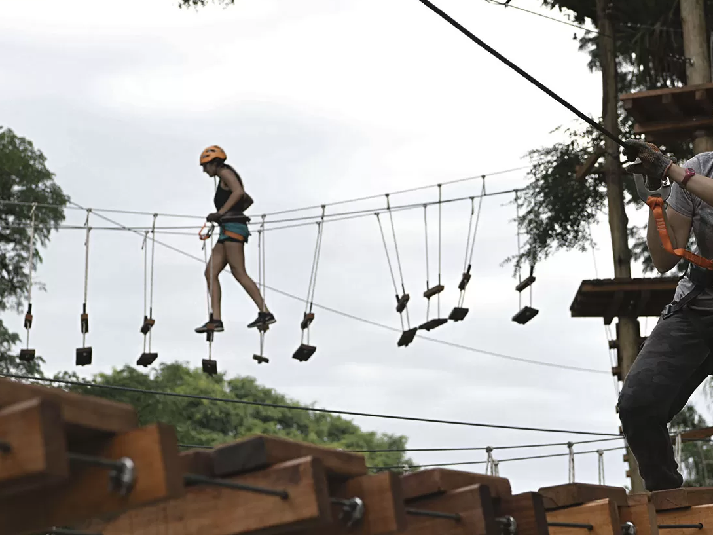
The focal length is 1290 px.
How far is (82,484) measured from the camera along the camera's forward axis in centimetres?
245

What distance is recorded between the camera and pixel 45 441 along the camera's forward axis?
2186mm

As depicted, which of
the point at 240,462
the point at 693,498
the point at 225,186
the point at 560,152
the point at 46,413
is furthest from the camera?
the point at 560,152

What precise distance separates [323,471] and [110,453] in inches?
17.9

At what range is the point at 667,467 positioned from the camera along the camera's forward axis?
423cm

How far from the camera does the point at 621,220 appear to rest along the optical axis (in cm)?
1345

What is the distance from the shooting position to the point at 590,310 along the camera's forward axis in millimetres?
11877

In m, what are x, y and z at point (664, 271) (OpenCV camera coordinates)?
(0.97, 0.01, 4.06)

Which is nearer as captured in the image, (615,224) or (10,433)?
(10,433)

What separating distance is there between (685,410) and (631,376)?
564 inches

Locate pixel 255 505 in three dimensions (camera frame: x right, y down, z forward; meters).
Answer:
(-0.21, 0.49, 2.66)

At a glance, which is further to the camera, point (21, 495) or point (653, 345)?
point (653, 345)

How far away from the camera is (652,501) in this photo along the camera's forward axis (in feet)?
13.4

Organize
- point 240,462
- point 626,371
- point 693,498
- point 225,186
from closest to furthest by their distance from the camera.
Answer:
point 240,462, point 693,498, point 225,186, point 626,371

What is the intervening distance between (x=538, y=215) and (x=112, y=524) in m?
13.0

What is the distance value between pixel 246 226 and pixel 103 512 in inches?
352

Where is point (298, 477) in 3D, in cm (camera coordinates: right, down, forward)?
(-12, 42, 260)

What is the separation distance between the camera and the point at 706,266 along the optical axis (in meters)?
4.07

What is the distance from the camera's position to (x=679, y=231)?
13.7 feet

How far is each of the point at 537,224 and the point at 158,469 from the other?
1358 cm

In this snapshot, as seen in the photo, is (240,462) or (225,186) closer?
(240,462)

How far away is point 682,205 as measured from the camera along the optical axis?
4.17 meters

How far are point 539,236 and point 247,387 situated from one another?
26.7 meters
